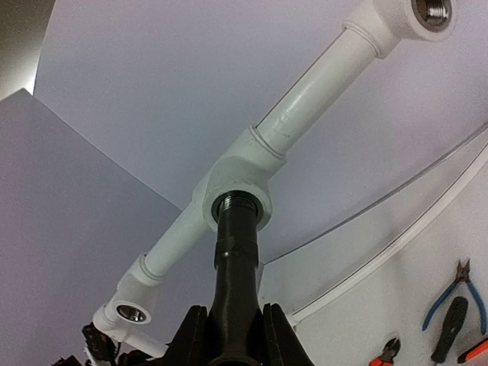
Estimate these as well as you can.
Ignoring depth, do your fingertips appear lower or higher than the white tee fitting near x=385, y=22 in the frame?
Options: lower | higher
lower
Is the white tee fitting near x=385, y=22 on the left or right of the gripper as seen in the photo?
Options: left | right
right
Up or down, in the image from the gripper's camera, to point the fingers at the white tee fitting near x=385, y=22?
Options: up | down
up
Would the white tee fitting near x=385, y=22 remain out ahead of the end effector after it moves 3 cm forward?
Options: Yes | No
Yes
